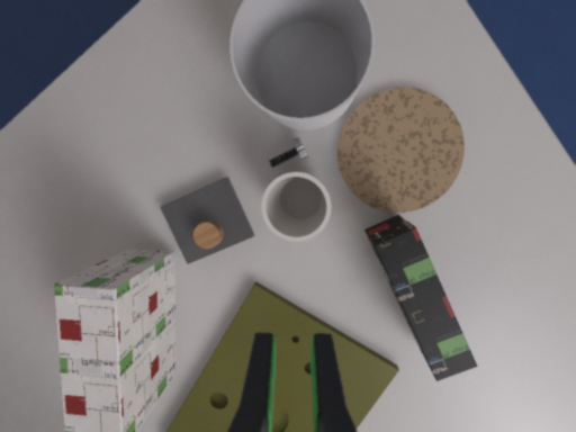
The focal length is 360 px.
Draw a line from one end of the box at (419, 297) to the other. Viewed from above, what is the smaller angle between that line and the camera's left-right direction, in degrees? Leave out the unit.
64
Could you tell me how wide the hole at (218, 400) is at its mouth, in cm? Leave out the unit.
1.8
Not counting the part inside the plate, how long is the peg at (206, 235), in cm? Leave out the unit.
1.2
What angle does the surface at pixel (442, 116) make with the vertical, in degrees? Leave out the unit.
90
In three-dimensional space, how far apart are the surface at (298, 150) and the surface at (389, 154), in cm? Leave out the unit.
7.6
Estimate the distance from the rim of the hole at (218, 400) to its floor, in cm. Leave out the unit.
0.7
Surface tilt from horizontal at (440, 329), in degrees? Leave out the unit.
0
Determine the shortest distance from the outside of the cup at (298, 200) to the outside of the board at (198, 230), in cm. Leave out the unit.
3.0
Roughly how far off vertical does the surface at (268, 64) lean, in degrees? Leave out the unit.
90
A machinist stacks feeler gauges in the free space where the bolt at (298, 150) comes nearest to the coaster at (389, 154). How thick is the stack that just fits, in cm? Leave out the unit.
2.4
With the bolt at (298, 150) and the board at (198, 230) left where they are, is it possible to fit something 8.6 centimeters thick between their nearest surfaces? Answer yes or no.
No
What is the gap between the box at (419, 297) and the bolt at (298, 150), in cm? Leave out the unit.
7.8
